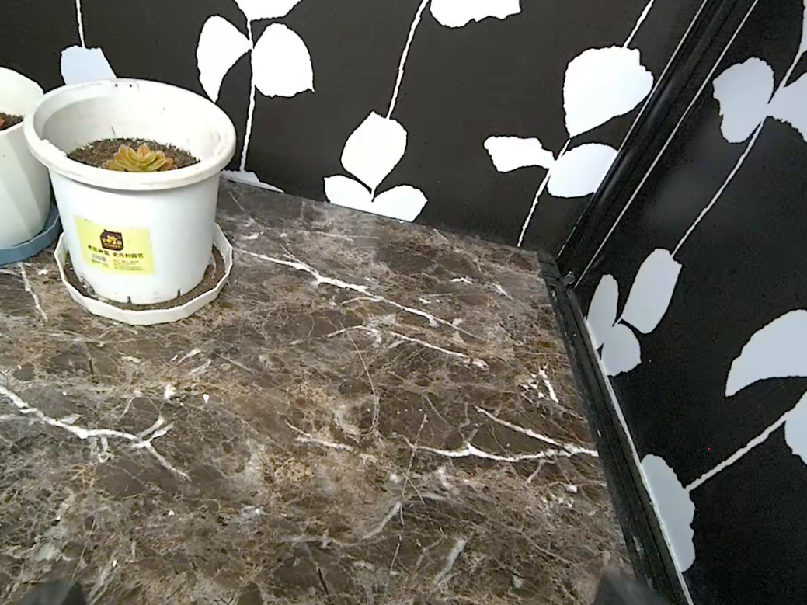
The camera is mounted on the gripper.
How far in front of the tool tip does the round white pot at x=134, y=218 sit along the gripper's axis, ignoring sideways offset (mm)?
Still 344 mm.
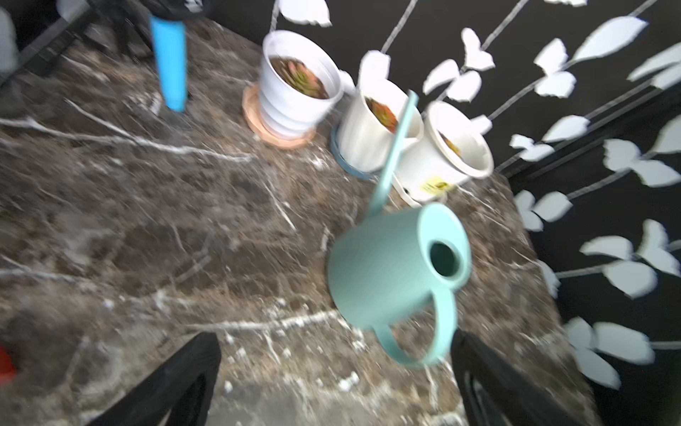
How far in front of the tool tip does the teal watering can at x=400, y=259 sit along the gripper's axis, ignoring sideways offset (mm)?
Still 139 mm.
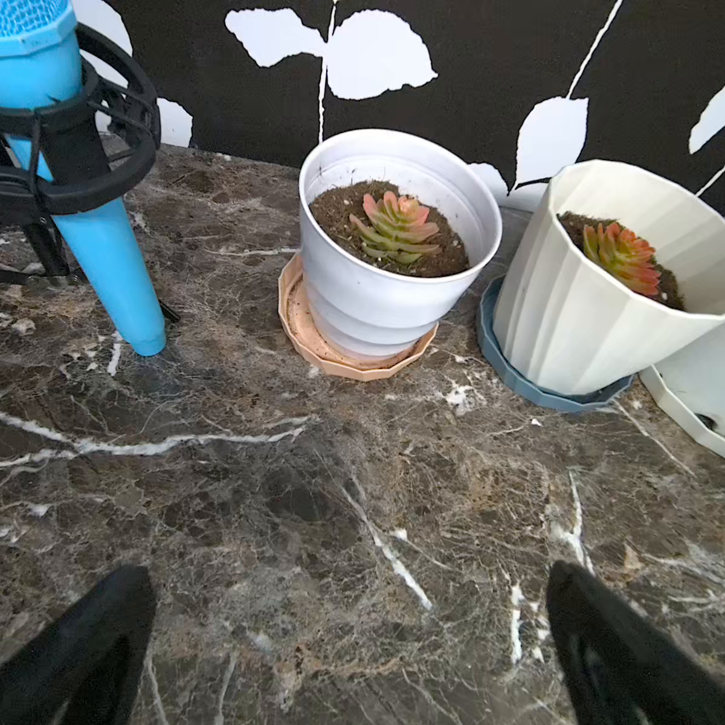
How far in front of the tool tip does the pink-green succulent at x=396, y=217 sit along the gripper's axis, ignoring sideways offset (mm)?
Still 216 mm.
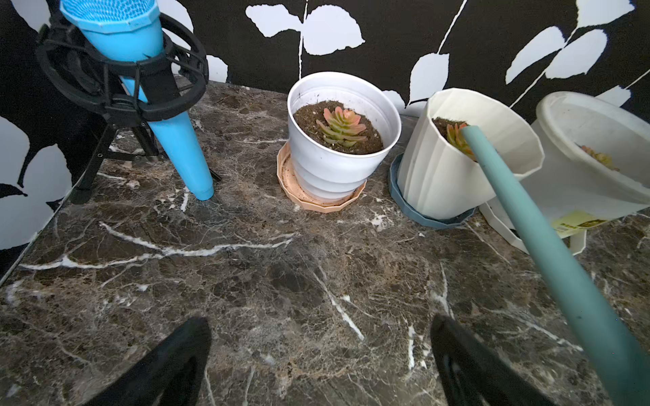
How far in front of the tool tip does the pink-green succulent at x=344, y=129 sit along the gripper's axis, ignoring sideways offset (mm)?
Still 212 mm.
